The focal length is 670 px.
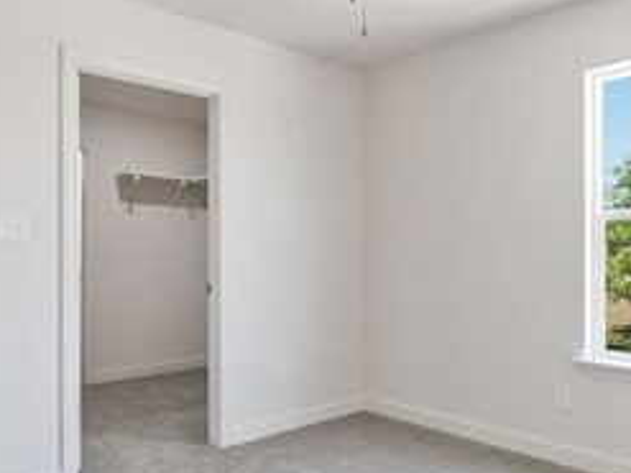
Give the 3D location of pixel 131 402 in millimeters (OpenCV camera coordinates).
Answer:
(-1318, 1214, 4882)

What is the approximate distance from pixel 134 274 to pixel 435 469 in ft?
11.7

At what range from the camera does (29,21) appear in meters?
3.14

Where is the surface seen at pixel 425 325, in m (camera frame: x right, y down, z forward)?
(0.72, 0.58, 4.21)

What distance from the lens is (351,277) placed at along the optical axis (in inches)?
180

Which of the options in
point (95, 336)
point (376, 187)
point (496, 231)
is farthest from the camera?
point (95, 336)

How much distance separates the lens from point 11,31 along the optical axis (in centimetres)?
309

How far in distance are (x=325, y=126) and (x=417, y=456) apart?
2.17 metres

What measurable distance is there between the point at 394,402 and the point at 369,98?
2091mm

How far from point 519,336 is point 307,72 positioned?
2.12 m

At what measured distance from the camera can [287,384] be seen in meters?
4.17

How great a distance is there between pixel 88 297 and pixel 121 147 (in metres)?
1.33

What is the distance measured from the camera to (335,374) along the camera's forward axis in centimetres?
445

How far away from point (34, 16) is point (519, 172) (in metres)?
2.56

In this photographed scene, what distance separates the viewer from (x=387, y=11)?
11.7 ft

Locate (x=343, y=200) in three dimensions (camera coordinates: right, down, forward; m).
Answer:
(0.21, -0.24, 4.55)

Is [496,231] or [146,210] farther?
[146,210]

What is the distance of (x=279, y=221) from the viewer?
4169mm

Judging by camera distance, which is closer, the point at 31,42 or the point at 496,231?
the point at 31,42

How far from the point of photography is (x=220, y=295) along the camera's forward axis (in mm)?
3880

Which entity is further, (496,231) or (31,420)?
(496,231)

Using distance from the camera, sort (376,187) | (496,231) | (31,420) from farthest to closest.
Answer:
1. (376,187)
2. (496,231)
3. (31,420)

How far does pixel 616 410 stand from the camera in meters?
3.20
